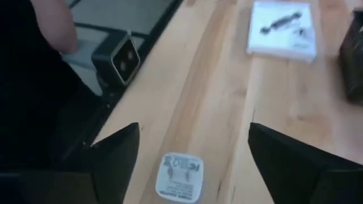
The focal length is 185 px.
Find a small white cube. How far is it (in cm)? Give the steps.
Pixel: (178, 175)
Edge pixels: (157, 173), (202, 181)
Span in pixels = √((202 - 157)² + (181 - 173)²) = 46 px
True span ≈ 3.3 cm
Depth = focal length · true span / span in pixels = 185 · 3.3 / 46 = 13.3 cm
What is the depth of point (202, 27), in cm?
29.5
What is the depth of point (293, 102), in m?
0.21
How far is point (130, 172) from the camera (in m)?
0.09
